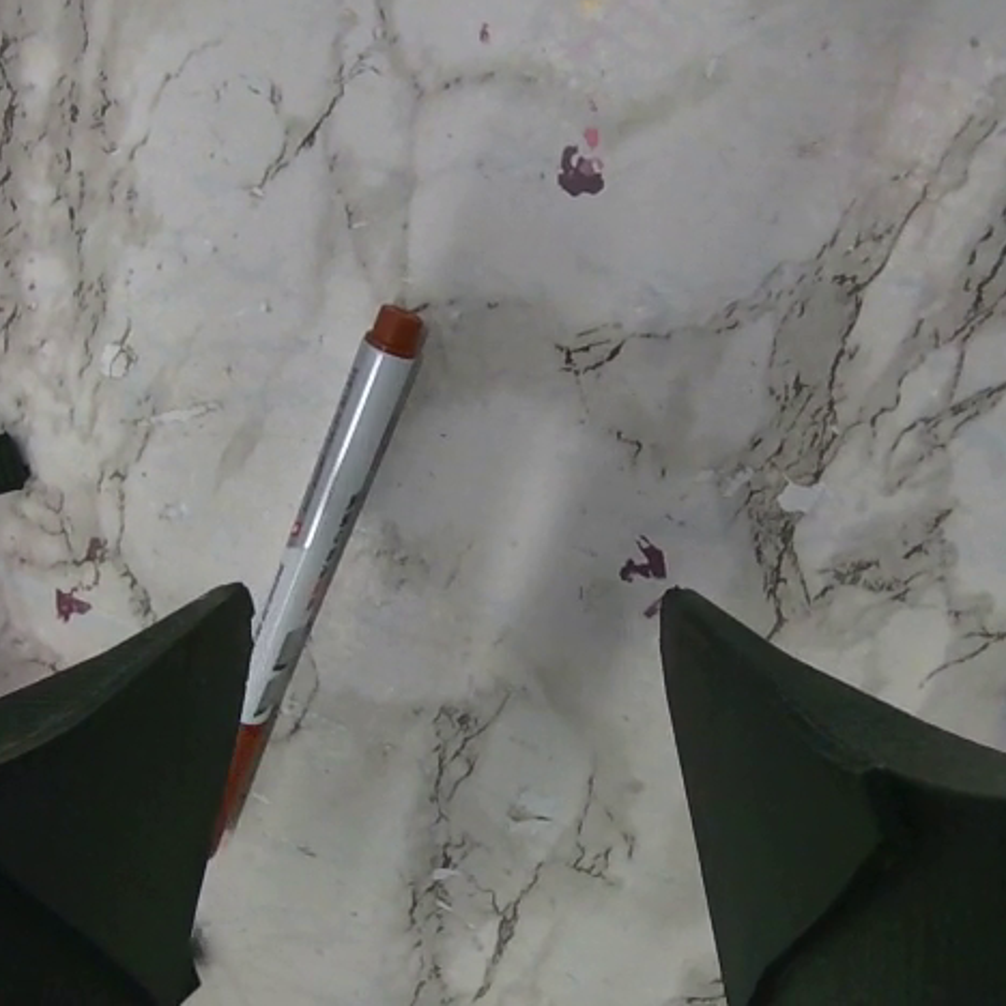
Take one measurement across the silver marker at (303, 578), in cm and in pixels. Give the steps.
Actual size ≈ 1.2 cm
Endpoints: (278, 568), (328, 588)
Apparent size = sqrt((328 - 278)^2 + (588 - 568)^2) = 54 px
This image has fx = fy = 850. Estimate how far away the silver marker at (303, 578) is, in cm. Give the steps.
Distance = focal length * actual size / apparent size = 850 * 1.2 / 54 = 18.9 cm
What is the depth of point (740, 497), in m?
0.170
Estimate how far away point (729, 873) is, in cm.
10.7
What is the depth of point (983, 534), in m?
0.166
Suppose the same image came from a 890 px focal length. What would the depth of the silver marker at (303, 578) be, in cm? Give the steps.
Distance = focal length * actual size / apparent size = 890 * 1.2 / 54 = 19.8 cm
